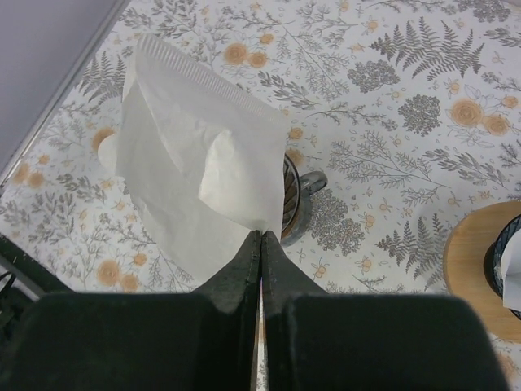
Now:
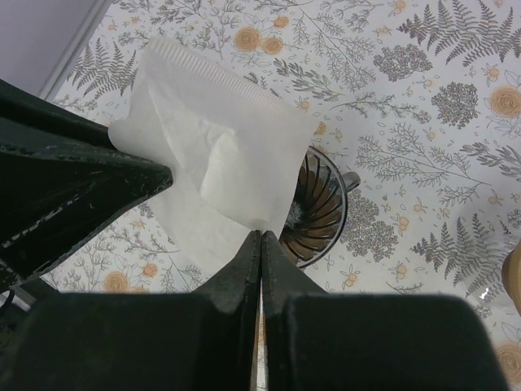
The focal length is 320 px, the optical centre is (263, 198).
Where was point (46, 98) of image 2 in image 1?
[56, 103]
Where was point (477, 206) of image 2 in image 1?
[437, 206]
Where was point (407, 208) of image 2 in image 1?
[373, 207]
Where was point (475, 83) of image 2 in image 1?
[438, 95]
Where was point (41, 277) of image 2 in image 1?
[42, 263]
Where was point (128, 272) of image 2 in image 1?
[120, 261]
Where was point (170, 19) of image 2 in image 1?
[168, 35]
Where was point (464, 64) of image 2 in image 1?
[428, 79]
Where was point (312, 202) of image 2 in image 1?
hidden
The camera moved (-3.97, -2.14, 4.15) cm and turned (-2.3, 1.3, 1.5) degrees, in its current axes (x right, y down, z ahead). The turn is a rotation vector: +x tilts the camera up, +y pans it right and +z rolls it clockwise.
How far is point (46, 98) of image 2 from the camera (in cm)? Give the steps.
In image 1: (56, 103)
Lens distortion: small
With the camera's turn undone = (56, 103) rotated by (2.3, -1.3, -1.5) degrees = (40, 93)
Disparity in x = 40 − 46 = -6 px, too small to triangulate
Depth ≈ 51.7 cm
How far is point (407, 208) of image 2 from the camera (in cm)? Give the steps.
In image 1: (373, 207)
Lens distortion: small
With the camera's turn undone = (373, 207) rotated by (2.3, -1.3, -1.5) degrees = (365, 191)
Disparity in x = 365 − 407 = -42 px
Pixels from centre = 365 − 263 = 102 px
Depth = (focal length × move right − pixels from centre × move ahead) / disparity = (320 × (-3.97) − 102 × 4.15) / (-42) = (-1270.4 − 423.3) / (-42) = -1693.7 / (-42) = 40.3 cm
